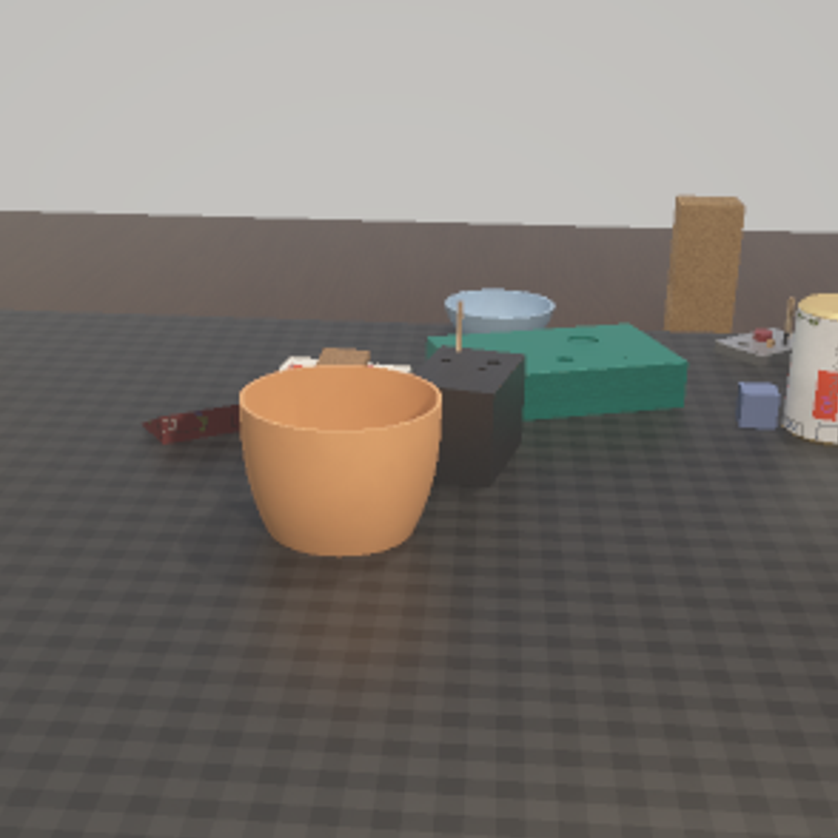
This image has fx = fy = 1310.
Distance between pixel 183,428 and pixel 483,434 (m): 0.252
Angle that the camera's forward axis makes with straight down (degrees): 70
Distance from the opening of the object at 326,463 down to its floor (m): 0.090
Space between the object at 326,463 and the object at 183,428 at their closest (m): 0.137
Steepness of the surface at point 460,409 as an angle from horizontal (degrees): 90
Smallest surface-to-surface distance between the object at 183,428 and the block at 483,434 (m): 0.144
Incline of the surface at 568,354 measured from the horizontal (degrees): 2
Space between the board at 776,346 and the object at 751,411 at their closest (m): 0.142
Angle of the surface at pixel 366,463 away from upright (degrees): 3
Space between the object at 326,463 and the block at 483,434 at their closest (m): 0.031
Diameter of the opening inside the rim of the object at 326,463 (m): 0.131
